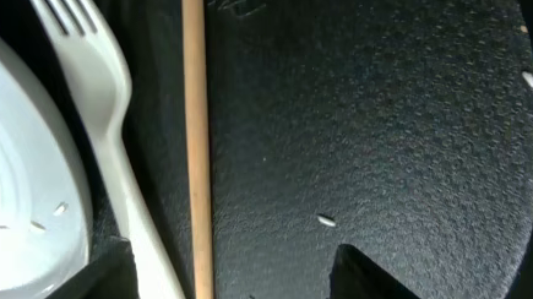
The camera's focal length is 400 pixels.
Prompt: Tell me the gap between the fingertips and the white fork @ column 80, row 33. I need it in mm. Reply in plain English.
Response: My estimate: 90 mm.

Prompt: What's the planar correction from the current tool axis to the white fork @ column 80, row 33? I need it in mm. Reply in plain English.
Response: It's 52 mm to the left and 41 mm up in the gripper's frame.

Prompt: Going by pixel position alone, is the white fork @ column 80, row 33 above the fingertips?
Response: Yes.

